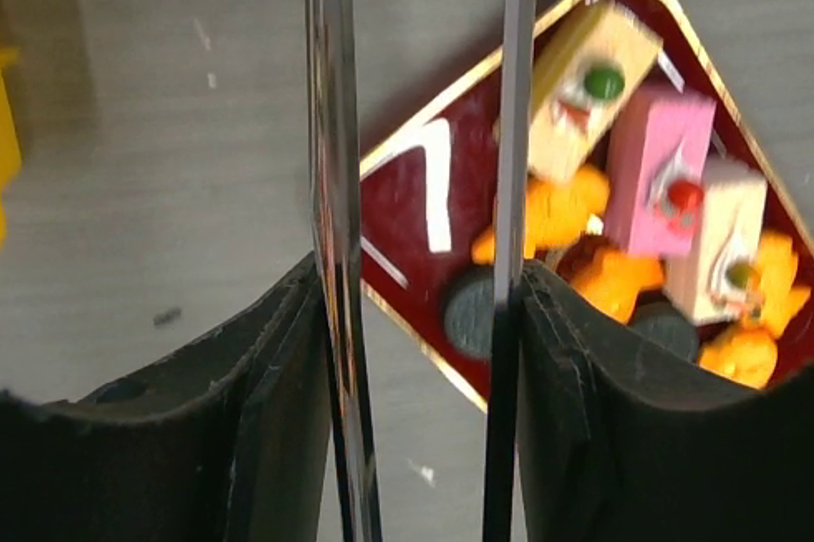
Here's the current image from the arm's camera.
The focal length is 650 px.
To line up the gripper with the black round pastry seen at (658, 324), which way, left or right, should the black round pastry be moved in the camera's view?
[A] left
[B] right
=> A
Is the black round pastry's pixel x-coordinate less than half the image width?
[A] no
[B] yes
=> A
